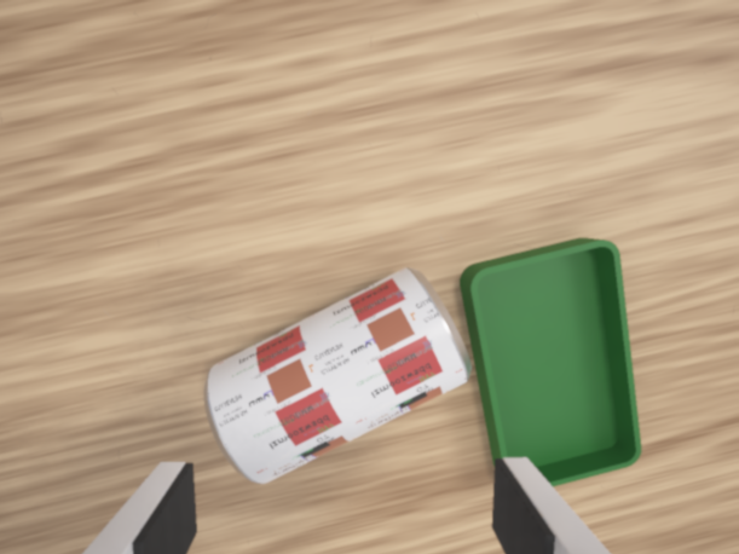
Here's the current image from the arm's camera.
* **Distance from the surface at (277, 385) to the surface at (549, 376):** 173 mm
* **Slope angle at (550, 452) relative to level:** 0°
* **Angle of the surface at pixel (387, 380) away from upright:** 87°
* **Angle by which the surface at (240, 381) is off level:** 51°
